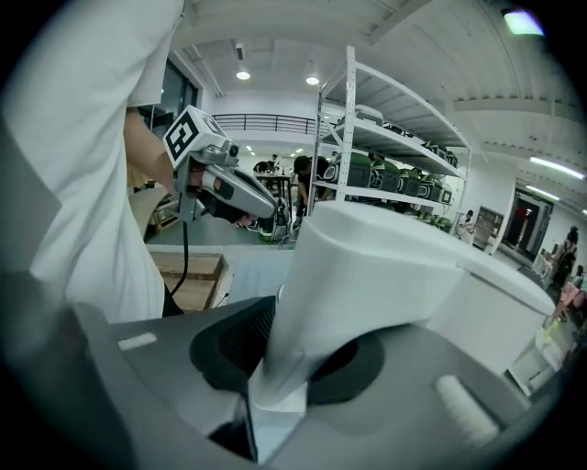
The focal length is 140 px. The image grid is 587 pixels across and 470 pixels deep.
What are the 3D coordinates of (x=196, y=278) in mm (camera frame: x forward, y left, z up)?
(1198, 941, -475)

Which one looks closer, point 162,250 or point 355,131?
point 355,131

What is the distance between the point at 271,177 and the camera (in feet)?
7.24

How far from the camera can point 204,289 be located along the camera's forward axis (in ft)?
3.67

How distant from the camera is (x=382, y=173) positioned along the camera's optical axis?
3.124 ft

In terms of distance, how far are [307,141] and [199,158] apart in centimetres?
719.4

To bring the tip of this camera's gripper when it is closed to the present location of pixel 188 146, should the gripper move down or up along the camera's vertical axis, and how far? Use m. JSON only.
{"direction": "up", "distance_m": 0.158}

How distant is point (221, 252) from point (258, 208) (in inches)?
61.78

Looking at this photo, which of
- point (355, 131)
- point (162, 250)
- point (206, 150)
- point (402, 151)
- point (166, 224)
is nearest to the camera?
point (206, 150)

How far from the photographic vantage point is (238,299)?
34.6 cm

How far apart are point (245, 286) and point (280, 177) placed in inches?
81.87

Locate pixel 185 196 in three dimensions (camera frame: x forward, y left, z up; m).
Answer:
(0.178, 0.159, 0.052)

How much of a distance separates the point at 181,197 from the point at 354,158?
104.9 centimetres

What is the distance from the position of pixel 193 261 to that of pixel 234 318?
1.66 metres

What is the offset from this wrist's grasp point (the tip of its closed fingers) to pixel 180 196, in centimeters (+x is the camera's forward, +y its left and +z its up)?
(7.5, 16.6, 10.7)

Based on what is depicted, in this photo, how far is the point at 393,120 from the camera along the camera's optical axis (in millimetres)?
1112

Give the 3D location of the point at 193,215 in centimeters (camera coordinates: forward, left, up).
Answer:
(19.0, 15.2, 2.5)

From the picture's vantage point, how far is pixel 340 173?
78.3cm

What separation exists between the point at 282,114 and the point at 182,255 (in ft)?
22.61

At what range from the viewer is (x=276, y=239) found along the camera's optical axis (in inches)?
63.23

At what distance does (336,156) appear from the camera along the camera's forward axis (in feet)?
3.17

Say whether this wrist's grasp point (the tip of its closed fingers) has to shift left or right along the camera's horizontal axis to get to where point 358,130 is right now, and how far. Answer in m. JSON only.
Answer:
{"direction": "right", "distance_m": 0.453}

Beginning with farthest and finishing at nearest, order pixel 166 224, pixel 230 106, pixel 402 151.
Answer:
pixel 230 106 → pixel 166 224 → pixel 402 151

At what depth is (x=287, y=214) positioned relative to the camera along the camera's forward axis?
1632 mm

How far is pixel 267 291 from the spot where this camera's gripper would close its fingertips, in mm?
308

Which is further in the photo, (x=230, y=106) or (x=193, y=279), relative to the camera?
(x=230, y=106)

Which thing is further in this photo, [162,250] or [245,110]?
[245,110]
